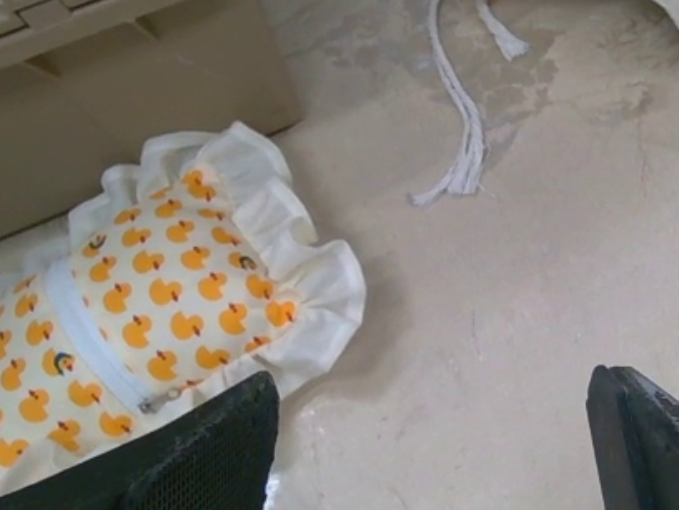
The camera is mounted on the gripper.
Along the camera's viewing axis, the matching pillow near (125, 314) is 39.9 centimetres out.
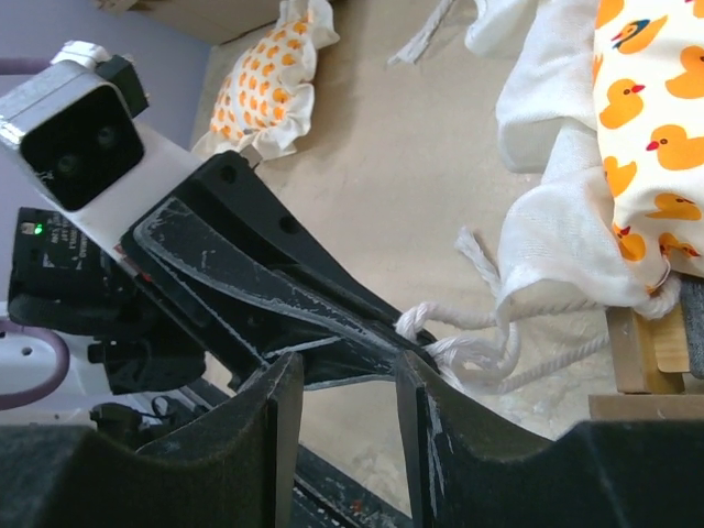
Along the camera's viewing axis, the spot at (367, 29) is 48.5 centimetres out.
